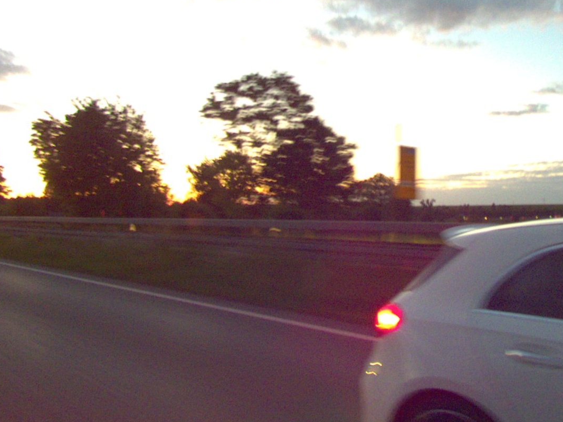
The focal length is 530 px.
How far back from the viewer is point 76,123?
4538 centimetres

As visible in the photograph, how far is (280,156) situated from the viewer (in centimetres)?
2949

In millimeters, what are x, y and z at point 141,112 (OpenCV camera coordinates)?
(-12654, -8814, 50539)

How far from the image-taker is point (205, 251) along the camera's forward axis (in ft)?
43.3

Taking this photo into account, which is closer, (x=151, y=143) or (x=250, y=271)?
(x=250, y=271)

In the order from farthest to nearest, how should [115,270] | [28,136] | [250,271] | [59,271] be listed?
[28,136] > [59,271] > [115,270] > [250,271]

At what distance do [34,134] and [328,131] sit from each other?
32536 millimetres

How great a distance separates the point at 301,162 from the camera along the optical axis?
2866cm

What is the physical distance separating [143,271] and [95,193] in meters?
38.8

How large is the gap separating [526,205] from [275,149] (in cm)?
3239

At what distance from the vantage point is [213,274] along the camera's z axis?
34.7 feet

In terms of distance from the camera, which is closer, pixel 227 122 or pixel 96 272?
pixel 96 272

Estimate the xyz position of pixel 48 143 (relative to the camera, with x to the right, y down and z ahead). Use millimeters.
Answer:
(-20667, -5942, 50862)

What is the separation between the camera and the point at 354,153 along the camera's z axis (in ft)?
93.5

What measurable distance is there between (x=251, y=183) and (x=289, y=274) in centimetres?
2290

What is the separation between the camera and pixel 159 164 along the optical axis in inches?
1931

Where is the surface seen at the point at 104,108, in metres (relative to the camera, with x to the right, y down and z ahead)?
(-15.03, -8.59, 48.10)

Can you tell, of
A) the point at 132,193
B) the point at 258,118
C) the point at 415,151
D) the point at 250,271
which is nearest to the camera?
the point at 250,271

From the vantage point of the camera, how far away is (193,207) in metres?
62.0

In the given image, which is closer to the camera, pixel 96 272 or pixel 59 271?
pixel 96 272

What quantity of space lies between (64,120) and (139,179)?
40.2 feet

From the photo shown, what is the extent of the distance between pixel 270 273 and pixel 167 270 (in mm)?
2635

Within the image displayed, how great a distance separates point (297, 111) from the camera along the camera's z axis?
105 ft
